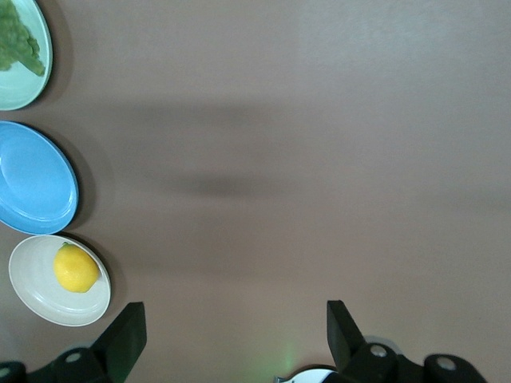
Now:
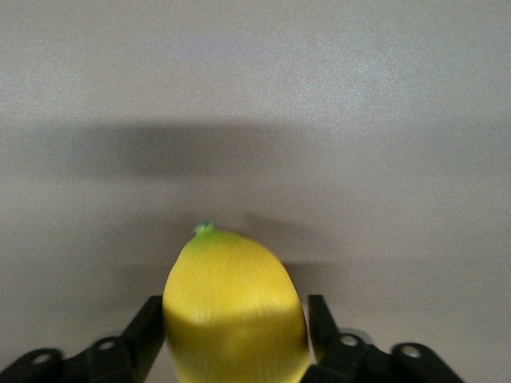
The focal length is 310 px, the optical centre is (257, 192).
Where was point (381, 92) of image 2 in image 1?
[433, 19]
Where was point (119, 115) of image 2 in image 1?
[315, 31]
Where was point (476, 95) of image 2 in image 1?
[478, 19]
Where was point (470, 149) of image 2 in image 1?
[473, 45]
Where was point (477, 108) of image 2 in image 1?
[478, 25]
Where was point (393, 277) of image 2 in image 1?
[430, 109]
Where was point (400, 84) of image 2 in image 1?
[442, 15]
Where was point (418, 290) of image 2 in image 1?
[441, 116]
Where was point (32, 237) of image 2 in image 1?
[268, 89]
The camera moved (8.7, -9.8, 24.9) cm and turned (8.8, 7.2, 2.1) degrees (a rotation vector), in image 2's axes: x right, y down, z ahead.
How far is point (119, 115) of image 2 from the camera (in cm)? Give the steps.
Same point in image 1: (315, 31)
Lens distortion: small
With the camera's turn undone = (315, 31) rotated by (-8.8, -7.2, -2.1) degrees = (268, 88)
Shift in x = 268 - 119 = 149 px
Pixels from centre = 268 - 257 = 11 px
Depth = (focal length × move right - pixels from centre × move ahead) / shift = (310 × 8.7 - 11 × 24.9) / 149 = (2697 - 273.9) / 149 = 2423.1 / 149 = 16.3 cm
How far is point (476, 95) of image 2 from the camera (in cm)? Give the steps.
Same point in image 1: (478, 19)
Lens distortion: small
With the camera's turn undone = (478, 19) rotated by (-8.8, -7.2, -2.1) degrees = (407, 81)
Shift in x = 407 - 476 = -69 px
Pixels from centre = 407 - 257 = 150 px
Depth = (focal length × move right - pixels from centre × move ahead) / shift = (310 × 8.7 - 150 × 24.9) / (-69) = (2697 - 3735) / (-69) = -1038 / (-69) = 15.0 cm
